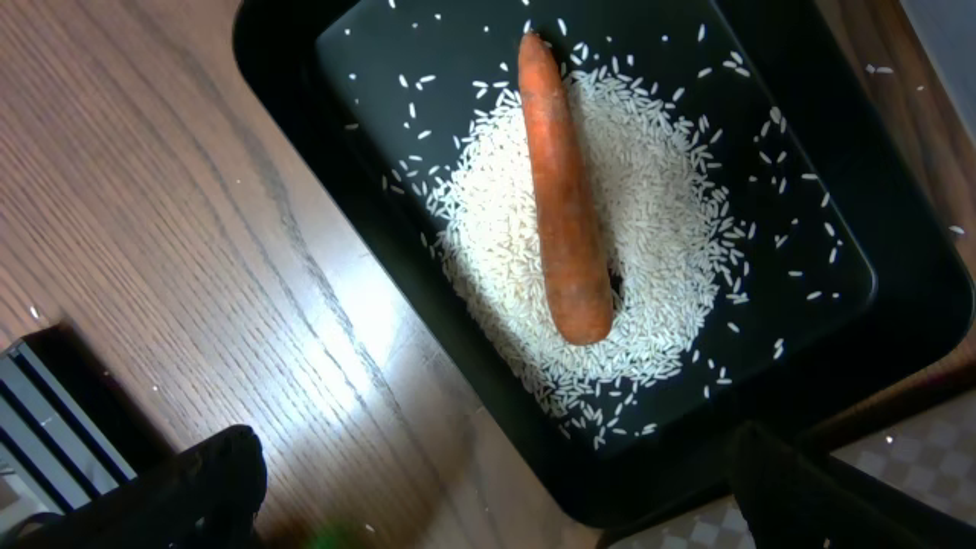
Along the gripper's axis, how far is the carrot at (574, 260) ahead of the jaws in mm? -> about 121 mm
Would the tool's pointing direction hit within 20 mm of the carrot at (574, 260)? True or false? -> false
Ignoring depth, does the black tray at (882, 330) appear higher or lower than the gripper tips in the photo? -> higher
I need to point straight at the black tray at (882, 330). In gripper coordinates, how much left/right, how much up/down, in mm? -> 176 mm right; 47 mm down
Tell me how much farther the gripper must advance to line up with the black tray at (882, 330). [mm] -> about 116 mm
